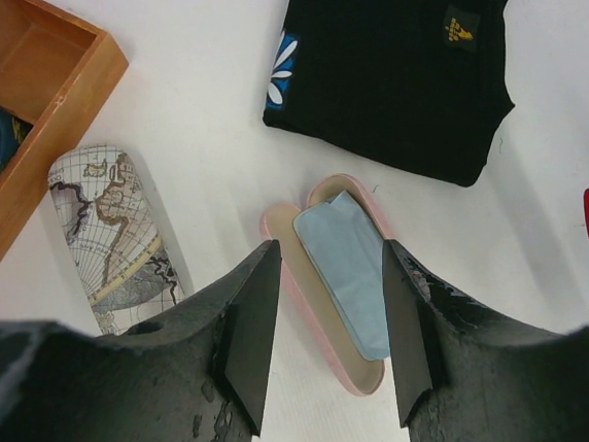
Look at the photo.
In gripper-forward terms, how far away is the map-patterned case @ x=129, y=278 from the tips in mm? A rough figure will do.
Around 57 mm forward.

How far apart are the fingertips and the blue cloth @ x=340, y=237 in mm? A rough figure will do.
Something like 186 mm.

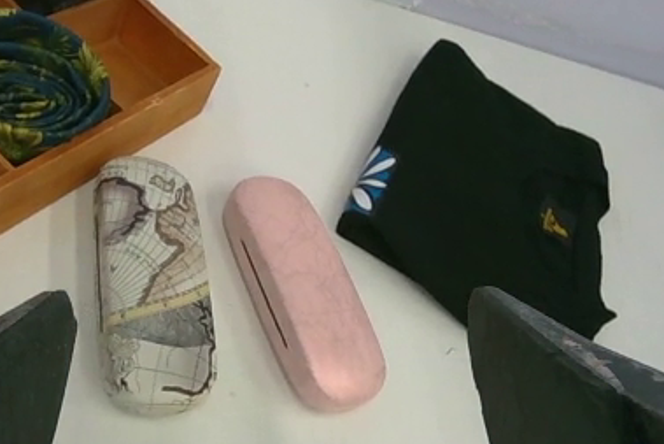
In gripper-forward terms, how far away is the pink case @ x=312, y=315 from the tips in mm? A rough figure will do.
Around 128 mm forward.

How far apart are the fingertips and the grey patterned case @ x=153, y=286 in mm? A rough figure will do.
Something like 223 mm.

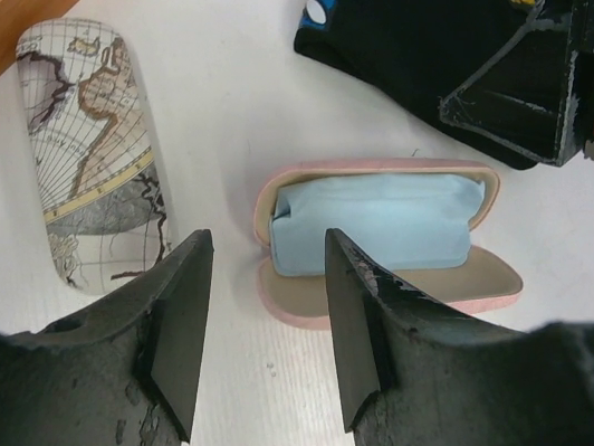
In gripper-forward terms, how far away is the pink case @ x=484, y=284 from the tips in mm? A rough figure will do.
Around 33 mm forward.

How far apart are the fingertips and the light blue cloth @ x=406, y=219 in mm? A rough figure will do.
Something like 150 mm.

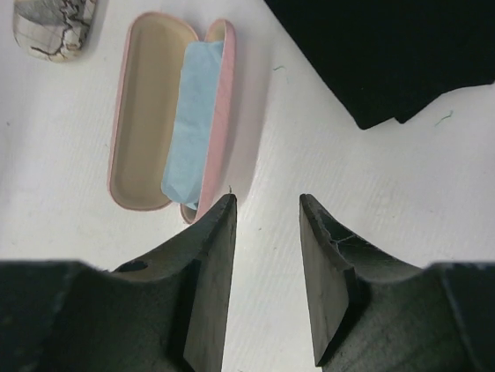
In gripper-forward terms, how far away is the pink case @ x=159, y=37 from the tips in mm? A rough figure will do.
Around 170 mm forward.

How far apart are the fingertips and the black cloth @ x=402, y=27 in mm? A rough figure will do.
Something like 178 mm.

